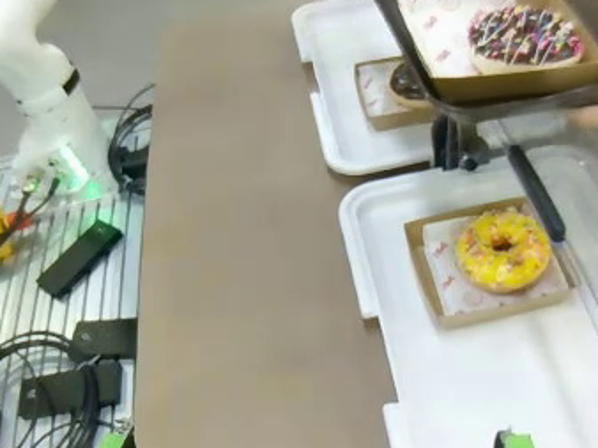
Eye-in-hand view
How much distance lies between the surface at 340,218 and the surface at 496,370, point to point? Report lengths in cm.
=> 26.3 cm
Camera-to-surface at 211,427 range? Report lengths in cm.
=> 57.8 cm
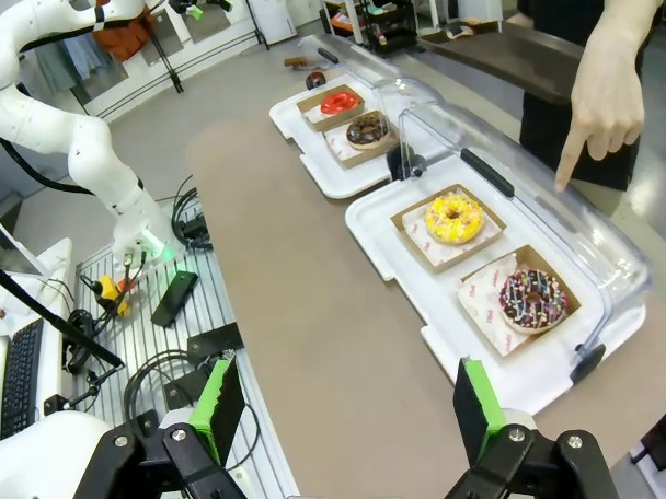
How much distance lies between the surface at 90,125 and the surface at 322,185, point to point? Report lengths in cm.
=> 56.6 cm
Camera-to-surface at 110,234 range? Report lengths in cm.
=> 239.6 cm
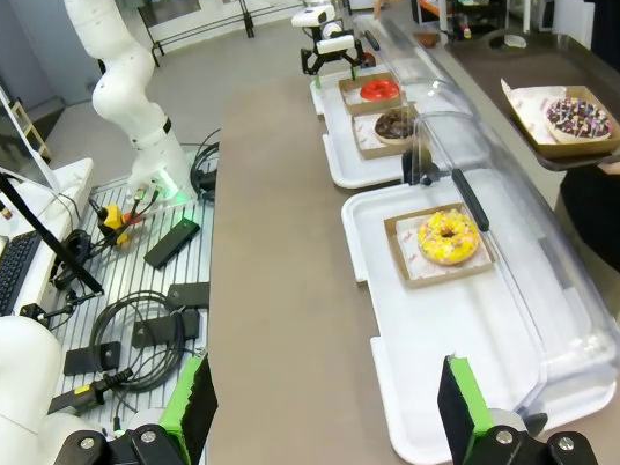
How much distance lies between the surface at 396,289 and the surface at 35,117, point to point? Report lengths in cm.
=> 445.1 cm
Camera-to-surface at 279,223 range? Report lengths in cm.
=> 75.4 cm
